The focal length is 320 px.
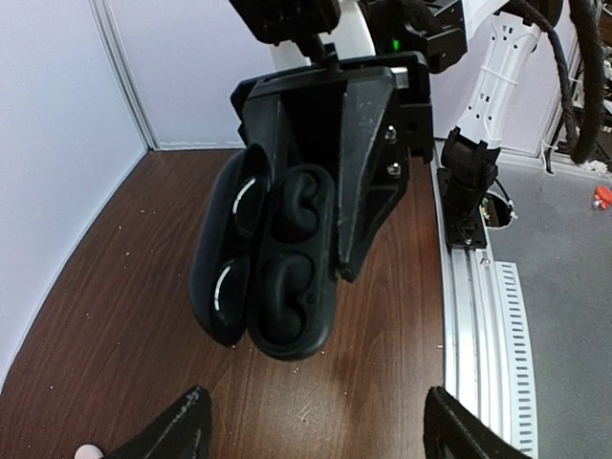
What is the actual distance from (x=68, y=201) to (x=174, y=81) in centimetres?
37.0

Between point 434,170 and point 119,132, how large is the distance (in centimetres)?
75.1

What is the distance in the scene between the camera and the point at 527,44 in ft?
0.976

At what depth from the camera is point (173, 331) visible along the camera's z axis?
424 mm

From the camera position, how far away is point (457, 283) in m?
0.439

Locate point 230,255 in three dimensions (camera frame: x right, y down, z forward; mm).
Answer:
(-23, 5, 87)

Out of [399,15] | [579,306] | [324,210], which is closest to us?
[324,210]

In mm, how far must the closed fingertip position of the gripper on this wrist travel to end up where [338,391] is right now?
297

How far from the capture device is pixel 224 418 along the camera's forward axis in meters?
0.342

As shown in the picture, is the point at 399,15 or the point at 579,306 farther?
the point at 579,306

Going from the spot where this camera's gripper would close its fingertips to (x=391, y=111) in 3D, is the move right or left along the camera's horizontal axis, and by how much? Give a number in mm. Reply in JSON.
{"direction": "right", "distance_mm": 30}

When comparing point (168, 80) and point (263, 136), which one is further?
point (168, 80)

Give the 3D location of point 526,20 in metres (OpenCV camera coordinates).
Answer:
(0.264, -0.272, 0.277)

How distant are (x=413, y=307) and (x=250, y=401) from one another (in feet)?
0.815

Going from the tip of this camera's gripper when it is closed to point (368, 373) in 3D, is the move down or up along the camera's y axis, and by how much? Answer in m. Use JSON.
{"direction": "down", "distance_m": 0.112}

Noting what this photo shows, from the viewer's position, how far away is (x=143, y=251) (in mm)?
531

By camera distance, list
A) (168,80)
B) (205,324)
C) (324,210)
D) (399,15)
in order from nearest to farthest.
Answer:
(205,324) < (324,210) < (399,15) < (168,80)

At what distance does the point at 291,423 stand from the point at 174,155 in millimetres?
660

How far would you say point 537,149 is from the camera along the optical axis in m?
0.607

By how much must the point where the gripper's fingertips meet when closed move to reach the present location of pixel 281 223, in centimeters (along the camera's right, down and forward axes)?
(-1.1, -5.8, 0.4)

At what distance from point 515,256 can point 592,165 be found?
442 mm

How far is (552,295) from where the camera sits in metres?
0.400

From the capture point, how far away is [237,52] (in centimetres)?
58.8

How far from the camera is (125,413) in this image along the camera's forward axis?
34.3cm

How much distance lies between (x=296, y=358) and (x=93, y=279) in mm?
577

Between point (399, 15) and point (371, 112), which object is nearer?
point (371, 112)

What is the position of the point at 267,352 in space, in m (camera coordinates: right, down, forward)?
(-0.013, 0.032, 0.086)
